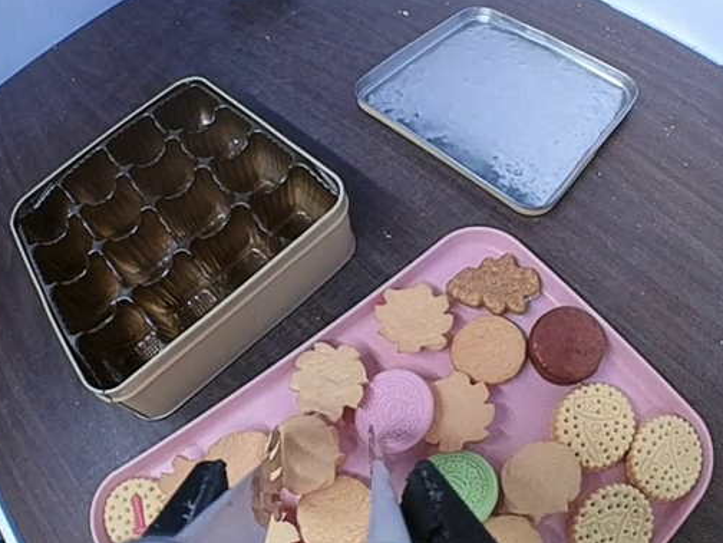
Which half of the frame is the better place to drop a tool that must not touch the part of the pink tray seen at (623, 368), left or right? Answer: Left.
The cookies would end up on which side, left or right, if the picture were turned through 360°? Answer: Right.
